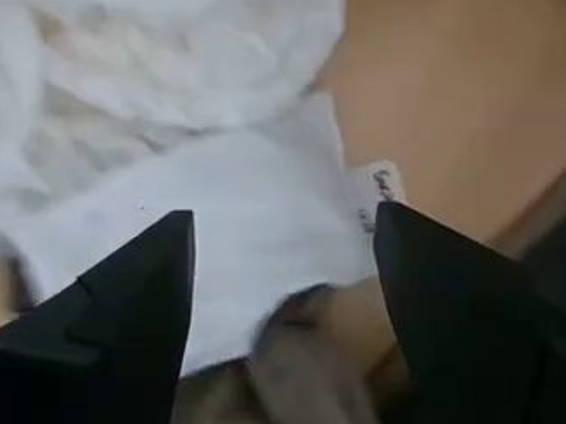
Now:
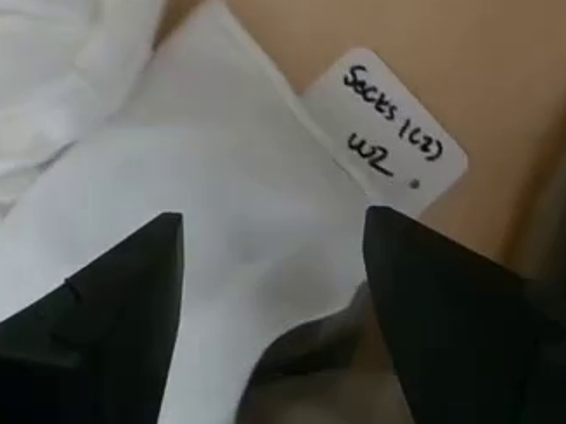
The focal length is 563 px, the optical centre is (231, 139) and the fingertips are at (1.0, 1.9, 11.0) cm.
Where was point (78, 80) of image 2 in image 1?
[255, 95]
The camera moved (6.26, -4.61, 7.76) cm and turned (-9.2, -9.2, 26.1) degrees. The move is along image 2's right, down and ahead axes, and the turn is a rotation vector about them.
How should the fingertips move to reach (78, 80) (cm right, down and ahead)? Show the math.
In image 1: (255, 95)
Lens distortion: small
Corrected for the turn = (255, 95) rotated by (9.2, 9.2, -26.1) degrees = (302, -24)
Disparity in x = 302 - 78 = 224 px
Pixels from centre = 302 - 231 = 71 px
Depth = (focal length · move right - pixels from centre · move ahead) / disparity = (563 · 6.26 - 71 · 7.76) / 224 = (3524.38 - 550.96) / 224 = 2973.42 / 224 = 13.3 cm
Right of the camera = (x - centre x) · depth / focal length = (78 - 231) · 13.3 / 563 = -3.6 cm
Down from the camera = (y - centre y) · depth / focal length = (80 - 139) · 13.3 / 563 = -1.4 cm
Offset = (right, down, depth) - fingertips = (-3.6, -1.4, 13.3) - (1.0, 1.9, 11.0) = (-4.6, -3.3, 2.3) cm
Between the fingers? no
